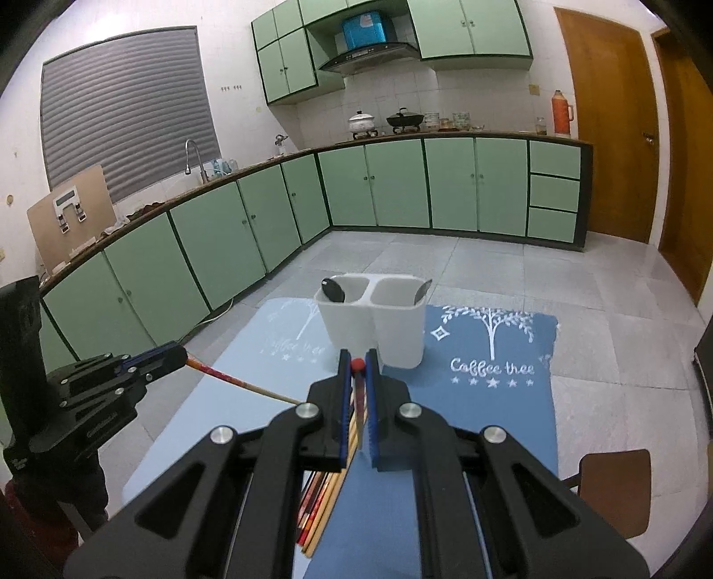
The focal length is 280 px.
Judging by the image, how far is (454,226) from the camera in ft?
6.30

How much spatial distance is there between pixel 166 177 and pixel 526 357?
7.402 ft

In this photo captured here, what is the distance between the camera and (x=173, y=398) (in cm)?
106.5

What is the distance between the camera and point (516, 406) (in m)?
0.30

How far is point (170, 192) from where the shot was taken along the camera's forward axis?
1588 mm

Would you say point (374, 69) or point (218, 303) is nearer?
point (218, 303)

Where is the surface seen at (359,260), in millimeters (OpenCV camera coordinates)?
(16, -216, 1897)

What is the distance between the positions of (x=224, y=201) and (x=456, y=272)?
1.47 m

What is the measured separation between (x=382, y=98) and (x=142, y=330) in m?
2.59

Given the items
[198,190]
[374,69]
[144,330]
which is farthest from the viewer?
[374,69]

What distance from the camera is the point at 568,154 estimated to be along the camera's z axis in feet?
3.85

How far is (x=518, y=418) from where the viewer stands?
0.933 feet

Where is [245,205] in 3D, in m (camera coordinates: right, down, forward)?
(-0.722, -0.557, 1.610)

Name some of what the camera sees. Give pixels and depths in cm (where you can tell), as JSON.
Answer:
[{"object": "brown stool", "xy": [611, 486]}, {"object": "two-tone blue mat", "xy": [490, 401], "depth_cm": 31.9}, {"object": "white two-compartment holder", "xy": [377, 325], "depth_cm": 37.0}]

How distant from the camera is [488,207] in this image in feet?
5.58

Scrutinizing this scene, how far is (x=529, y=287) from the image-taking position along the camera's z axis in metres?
1.30

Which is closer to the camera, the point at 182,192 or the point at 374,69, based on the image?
the point at 182,192

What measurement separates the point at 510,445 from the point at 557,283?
5.393 ft
